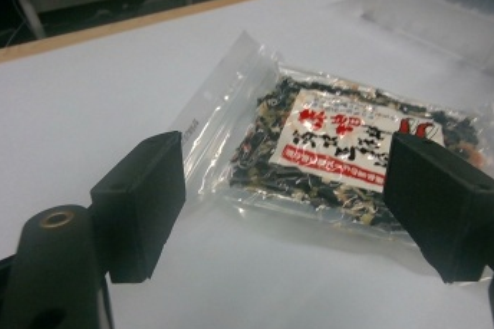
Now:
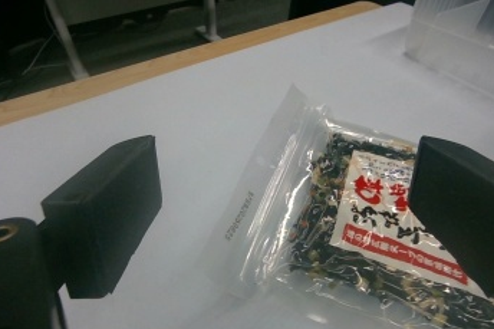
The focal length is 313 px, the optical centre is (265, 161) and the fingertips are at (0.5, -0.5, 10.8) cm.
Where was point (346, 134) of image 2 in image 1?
[296, 76]
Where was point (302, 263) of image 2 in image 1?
[241, 178]
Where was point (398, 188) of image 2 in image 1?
[340, 118]
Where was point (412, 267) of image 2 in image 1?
[346, 178]
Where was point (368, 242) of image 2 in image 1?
[306, 159]
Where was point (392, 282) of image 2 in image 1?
[326, 190]
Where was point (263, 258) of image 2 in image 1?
[204, 176]
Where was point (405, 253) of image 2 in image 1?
[340, 167]
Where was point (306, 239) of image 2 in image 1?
[248, 159]
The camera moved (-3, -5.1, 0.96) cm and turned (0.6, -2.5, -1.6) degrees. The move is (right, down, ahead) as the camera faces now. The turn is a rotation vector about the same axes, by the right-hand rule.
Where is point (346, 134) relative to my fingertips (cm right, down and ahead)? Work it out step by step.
In image 1: (296, 76)
Lens distortion: small
Without the rotation = (296, 76) rotated by (-0.6, 2.5, 1.6) degrees = (312, 80)
Parallax in y = 80 − 134 = -54 px
Pixels from centre = 80 − 161 = -81 px
Depth = (focal length × move down − pixels from centre × move ahead) ÷ parallax = (313 × (-5.1) − (-81) × 0.96) ÷ (-54) = (-1596.3 − (-77.76)) ÷ (-54) = -1518.54 ÷ (-54) = 28.1 cm
Right of the camera = (x − centre x) × depth ÷ focal length = (346 − 265) × 28.1 ÷ 313 = 7.3 cm
Down from the camera = (y − centre y) × depth ÷ focal length = (134 − 161) × 28.1 ÷ 313 = -2.4 cm
From the fingertips = (right, down, depth) − fingertips = (7.3, -2.4, 28.1) − (0.5, -0.5, 10.8) = (6.8, -1.9, 17.3) cm
If I closed now, would that point be between the fingertips? no
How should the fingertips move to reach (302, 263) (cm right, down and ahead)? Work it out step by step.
In image 1: (241, 178)
Lens distortion: small
Without the rotation = (241, 178) rotated by (-0.6, 2.5, 1.6) degrees = (254, 181)
Parallax in y = 181 − 263 = -82 px
Pixels from centre = 181 − 161 = 20 px
Depth = (focal length × move down − pixels from centre × move ahead) ÷ parallax = (313 × (-5.1) − 20 × 0.96) ÷ (-82) = (-1596.3 − 19.2) ÷ (-82) = -1615.5 ÷ (-82) = 19.7 cm
Right of the camera = (x − centre x) × depth ÷ focal length = (302 − 265) × 19.7 ÷ 313 = 2.3 cm
Down from the camera = (y − centre y) × depth ÷ focal length = (263 − 161) × 19.7 ÷ 313 = 6.4 cm
From the fingertips = (right, down, depth) − fingertips = (2.3, 6.4, 19.7) − (0.5, -0.5, 10.8) = (1.8, 6.9, 8.9) cm
If I closed now, would that point be between the fingertips? no
